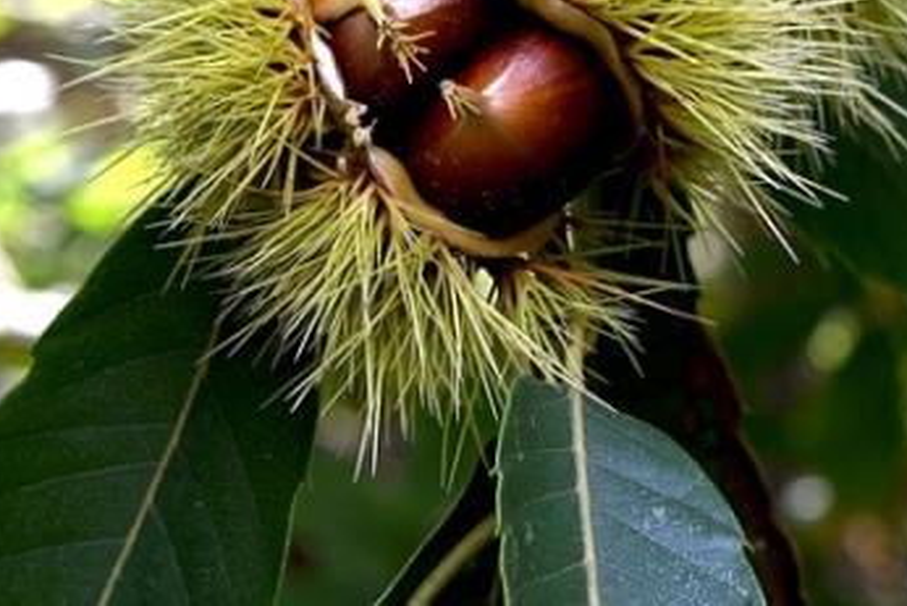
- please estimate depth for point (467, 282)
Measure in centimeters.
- It's about 31.8 centimeters away.
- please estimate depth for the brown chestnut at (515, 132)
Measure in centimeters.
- It's about 31.2 centimeters away.
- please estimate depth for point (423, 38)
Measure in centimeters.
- It's about 31.4 centimeters away.
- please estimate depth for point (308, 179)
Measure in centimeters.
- It's about 32.1 centimeters away.
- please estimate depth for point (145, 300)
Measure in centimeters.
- It's about 34.2 centimeters away.
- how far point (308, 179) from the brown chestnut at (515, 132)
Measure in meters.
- Approximately 0.026 meters.
